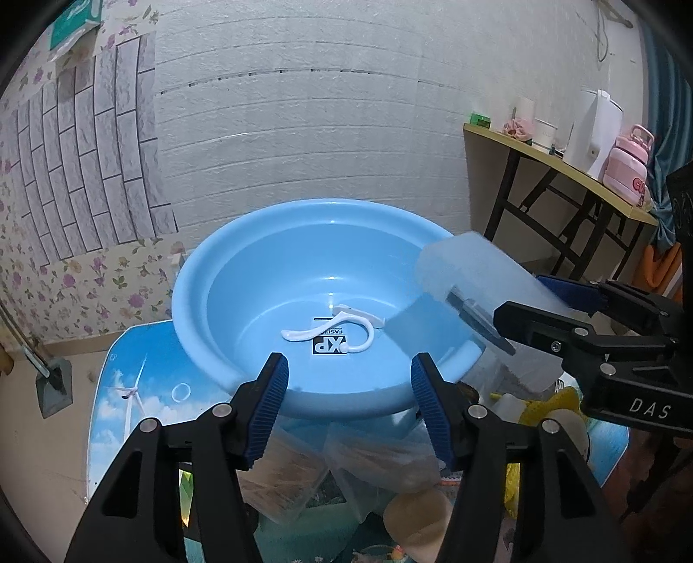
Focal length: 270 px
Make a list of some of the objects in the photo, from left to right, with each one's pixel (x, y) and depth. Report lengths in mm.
blue plastic basin: [269, 270]; 285 mm
clear plastic bag: [280, 484]; 144 mm
white plastic hook: [342, 316]; 270 mm
clear plastic bag: [367, 468]; 135 mm
small green box: [477, 119]; 641 mm
white cup: [525, 106]; 592 mm
white cup: [544, 134]; 453 mm

